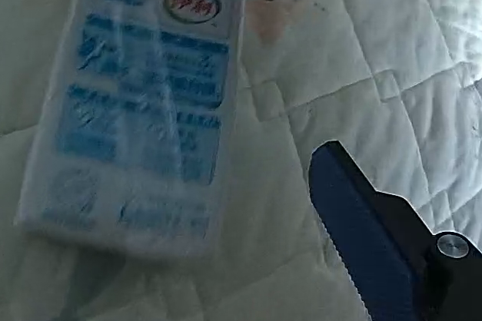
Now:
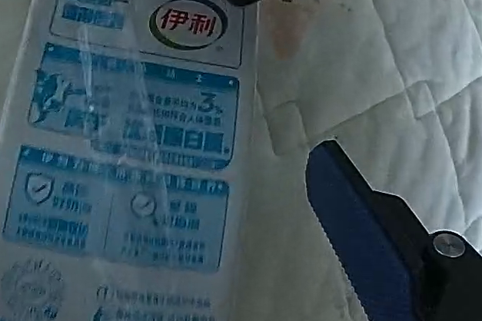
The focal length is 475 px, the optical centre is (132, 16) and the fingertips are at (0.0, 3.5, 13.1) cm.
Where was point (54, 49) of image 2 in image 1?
[94, 19]
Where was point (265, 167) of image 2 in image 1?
[251, 126]
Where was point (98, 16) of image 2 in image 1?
out of view
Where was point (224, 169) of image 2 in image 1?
[217, 108]
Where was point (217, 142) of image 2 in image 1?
[211, 89]
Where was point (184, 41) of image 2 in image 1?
[189, 18]
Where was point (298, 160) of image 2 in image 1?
[279, 128]
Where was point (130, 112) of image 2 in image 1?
[148, 65]
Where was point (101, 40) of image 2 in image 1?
[129, 14]
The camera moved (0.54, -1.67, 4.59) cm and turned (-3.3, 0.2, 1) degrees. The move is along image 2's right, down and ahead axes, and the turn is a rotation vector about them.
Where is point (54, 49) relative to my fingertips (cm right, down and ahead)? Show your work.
In image 1: (94, 19)
Lens distortion: small
Corrected for the turn = (94, 19) rotated by (3.3, -0.2, -1) degrees = (92, -8)
Disparity in y = -8 - 49 = -57 px
Pixels from centre = -8 - 16 = -24 px
Depth = (focal length × move down - pixels from centre × move ahead) / disparity = (475 × (-1.67) - (-24) × 4.59) / (-57) = (-793.25 - (-110.16)) / (-57) = -683.09 / (-57) = 12.0 cm
Right of the camera = (x - centre x) × depth / focal length = (54 - 132) × 12.0 / 475 = -2.0 cm
Down from the camera = (y - centre y) × depth / focal length = (49 - 16) × 12.0 / 475 = 0.8 cm
From the fingertips = (right, down, depth) - fingertips = (-2.0, 0.8, 12.0) - (0.0, 3.5, 13.1) = (-2.0, -2.7, -1.1) cm
Would closing now pinch that exact spot? no
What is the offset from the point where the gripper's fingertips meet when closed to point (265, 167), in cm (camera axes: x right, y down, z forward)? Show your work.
In image 1: (251, 126)
Lens distortion: noticeable, but triangulation still works here
Corrected for the turn = (251, 126) rotated by (3.3, -0.2, -1) degrees = (250, 95)
Disparity in y = 95 - 167 = -72 px
Pixels from centre = 95 - 16 = 79 px
Depth = (focal length × move down - pixels from centre × move ahead) / disparity = (475 × (-1.67) - 79 × 4.59) / (-72) = (-793.25 - 362.61) / (-72) = -1155.86 / (-72) = 16.1 cm
Right of the camera ≈ 4.8 cm
Down from the camera ≈ 5.4 cm
From the fingertips = (right, down, depth) - fingertips = (4.8, 5.4, 16.1) - (0.0, 3.5, 13.1) = (4.8, 1.9, 3.0) cm
Would closing now pinch that exact spot? no
